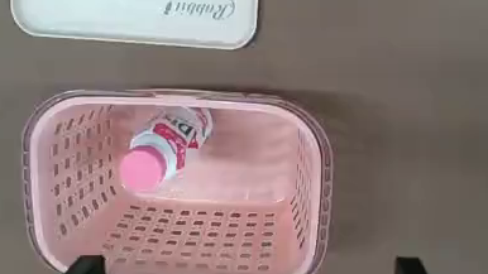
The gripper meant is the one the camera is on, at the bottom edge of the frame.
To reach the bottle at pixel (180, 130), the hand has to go left.
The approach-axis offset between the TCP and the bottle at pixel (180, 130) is 348 mm.
